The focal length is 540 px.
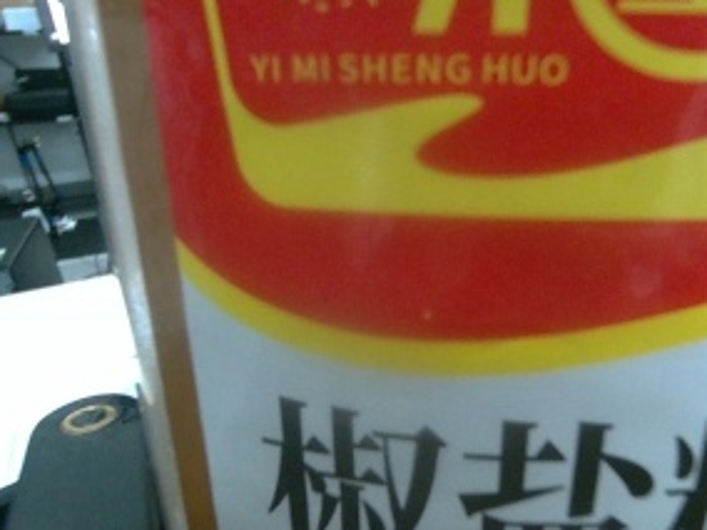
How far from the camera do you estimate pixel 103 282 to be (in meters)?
0.449

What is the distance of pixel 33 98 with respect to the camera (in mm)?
2543

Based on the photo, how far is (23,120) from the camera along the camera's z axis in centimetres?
253.8

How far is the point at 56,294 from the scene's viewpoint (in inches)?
17.07

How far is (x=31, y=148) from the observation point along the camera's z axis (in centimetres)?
246.5

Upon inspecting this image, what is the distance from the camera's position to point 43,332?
0.381 meters

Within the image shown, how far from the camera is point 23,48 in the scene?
8.688 feet

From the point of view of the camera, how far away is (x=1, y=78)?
2678 mm

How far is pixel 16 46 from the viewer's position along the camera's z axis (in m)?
2.638
